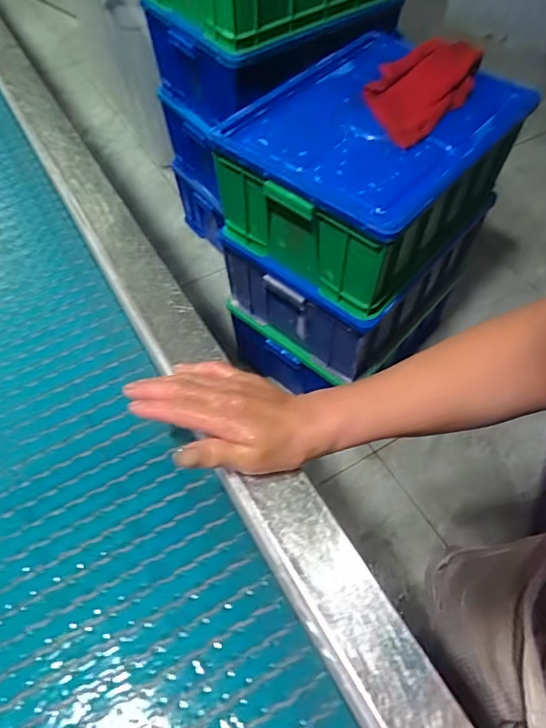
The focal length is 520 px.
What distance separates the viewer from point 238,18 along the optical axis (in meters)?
1.055

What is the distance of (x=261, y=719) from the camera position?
360 mm

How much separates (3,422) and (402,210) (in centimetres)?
65.8

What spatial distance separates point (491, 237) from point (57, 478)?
5.693 ft

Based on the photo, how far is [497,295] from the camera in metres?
1.741

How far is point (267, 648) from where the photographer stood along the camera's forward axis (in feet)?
1.257

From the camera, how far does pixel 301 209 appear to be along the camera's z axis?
89.3 cm

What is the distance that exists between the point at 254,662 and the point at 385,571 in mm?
915

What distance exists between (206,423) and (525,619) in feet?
1.024

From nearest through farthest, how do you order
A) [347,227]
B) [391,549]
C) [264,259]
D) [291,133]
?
[347,227] < [291,133] < [264,259] < [391,549]

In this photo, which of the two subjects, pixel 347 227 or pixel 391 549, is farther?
pixel 391 549

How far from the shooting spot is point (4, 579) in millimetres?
412

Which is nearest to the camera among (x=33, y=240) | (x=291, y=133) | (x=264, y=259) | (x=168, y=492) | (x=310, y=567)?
(x=310, y=567)

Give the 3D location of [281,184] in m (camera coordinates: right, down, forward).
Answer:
(0.014, -0.316, 0.913)

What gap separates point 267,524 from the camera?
0.389 meters

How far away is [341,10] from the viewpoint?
1.187m

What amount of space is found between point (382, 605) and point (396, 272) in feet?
2.336

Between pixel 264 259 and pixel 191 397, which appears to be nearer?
pixel 191 397

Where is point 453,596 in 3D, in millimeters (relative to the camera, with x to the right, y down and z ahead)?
(220, 283, 632)

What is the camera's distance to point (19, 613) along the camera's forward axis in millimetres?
397

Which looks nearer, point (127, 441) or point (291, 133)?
point (127, 441)

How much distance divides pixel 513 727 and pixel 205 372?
0.429m

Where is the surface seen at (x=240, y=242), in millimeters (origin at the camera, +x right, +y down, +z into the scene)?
(-71, -267, 1142)
